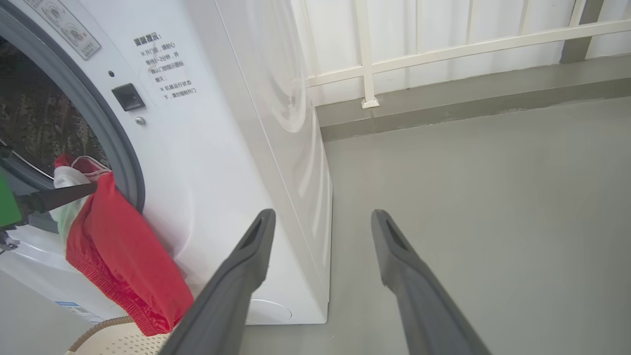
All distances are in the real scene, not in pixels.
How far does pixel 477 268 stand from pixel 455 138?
49.7 centimetres

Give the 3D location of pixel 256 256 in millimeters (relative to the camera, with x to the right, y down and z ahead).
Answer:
(-19, 25, 76)

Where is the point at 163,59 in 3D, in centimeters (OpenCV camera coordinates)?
(-11.0, -8.5, 17.0)

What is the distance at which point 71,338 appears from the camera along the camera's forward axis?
21.12 inches

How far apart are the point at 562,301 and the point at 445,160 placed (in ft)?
1.46

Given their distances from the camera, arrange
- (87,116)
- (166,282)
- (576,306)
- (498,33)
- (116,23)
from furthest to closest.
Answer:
(498,33)
(576,306)
(166,282)
(87,116)
(116,23)

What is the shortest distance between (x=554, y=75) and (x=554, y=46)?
121mm

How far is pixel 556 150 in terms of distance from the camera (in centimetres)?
66.1

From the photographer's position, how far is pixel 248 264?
73 mm

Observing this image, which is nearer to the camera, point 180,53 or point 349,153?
point 180,53

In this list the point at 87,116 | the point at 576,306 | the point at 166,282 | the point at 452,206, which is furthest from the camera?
the point at 452,206

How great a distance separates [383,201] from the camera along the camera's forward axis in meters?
0.67

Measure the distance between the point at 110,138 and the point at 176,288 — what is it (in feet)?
0.69

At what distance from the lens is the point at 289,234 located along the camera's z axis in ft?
0.94

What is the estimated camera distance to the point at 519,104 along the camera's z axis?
0.84 m

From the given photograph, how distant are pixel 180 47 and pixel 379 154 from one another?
0.76 metres

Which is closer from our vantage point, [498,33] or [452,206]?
[452,206]

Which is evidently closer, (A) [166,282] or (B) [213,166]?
(B) [213,166]

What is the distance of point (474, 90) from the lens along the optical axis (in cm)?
89.4

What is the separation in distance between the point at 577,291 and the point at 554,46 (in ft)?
3.17

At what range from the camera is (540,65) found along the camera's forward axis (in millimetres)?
925

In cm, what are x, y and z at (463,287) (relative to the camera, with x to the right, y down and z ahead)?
(27.6, 20.8, 44.6)

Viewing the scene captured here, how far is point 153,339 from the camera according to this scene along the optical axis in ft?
1.33
